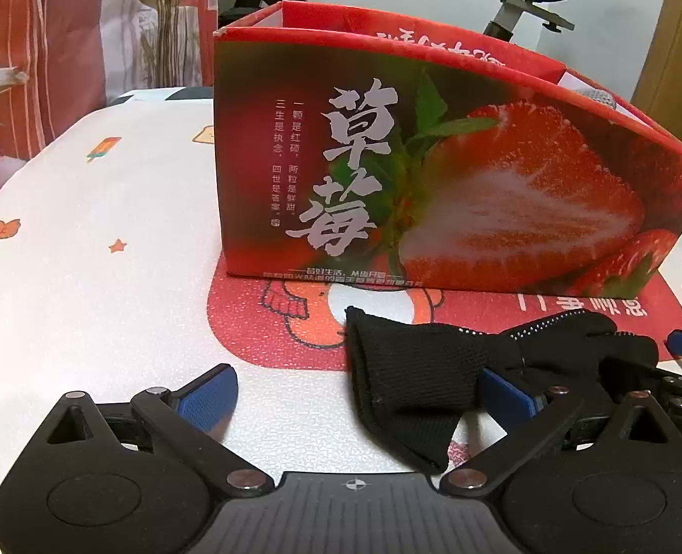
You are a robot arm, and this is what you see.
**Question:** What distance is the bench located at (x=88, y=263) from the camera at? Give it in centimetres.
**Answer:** about 19.3 cm

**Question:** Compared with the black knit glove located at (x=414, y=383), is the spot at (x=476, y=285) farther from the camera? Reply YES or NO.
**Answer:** YES

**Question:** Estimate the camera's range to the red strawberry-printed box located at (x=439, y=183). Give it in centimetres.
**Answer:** about 16.2 cm

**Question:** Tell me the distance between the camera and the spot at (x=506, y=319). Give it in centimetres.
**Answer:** about 20.7 cm

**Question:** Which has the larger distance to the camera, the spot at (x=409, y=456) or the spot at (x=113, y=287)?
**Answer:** the spot at (x=113, y=287)

